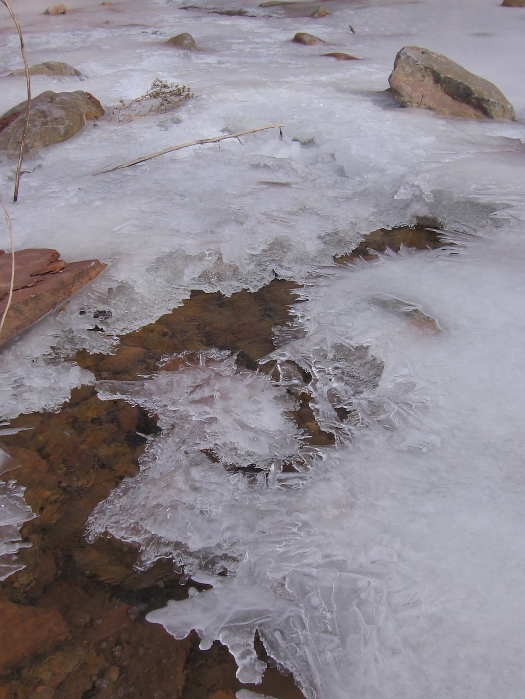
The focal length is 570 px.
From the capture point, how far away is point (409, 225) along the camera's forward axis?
2.49 m

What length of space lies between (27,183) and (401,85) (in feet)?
7.24

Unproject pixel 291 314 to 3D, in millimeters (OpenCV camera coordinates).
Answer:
(103, -121, 1988)

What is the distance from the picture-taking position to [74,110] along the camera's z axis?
3.12m

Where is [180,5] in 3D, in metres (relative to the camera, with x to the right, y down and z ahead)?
(-0.91, -3.82, 6.28)

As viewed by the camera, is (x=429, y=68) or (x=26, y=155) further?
(x=429, y=68)

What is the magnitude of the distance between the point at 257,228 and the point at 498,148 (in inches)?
58.5

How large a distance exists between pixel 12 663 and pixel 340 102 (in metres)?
3.28

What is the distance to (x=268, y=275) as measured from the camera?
7.20ft

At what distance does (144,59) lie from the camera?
4313 millimetres

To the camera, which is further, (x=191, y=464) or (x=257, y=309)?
(x=257, y=309)

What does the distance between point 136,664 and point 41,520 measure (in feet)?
1.40

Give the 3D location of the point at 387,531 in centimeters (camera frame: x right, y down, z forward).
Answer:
(29, 42, 129)

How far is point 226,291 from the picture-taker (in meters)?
2.12

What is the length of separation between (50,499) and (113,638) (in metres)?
0.40

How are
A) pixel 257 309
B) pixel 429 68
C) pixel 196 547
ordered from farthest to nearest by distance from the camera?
1. pixel 429 68
2. pixel 257 309
3. pixel 196 547

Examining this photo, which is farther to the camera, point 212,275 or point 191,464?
point 212,275

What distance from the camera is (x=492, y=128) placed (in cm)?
321

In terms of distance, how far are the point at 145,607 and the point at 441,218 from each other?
2.00 m

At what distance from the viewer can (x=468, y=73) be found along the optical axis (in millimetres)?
3456

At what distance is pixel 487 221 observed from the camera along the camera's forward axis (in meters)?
2.43

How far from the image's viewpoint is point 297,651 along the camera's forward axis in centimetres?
112

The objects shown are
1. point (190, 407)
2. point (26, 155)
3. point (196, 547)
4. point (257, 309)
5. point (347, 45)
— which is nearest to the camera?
point (196, 547)
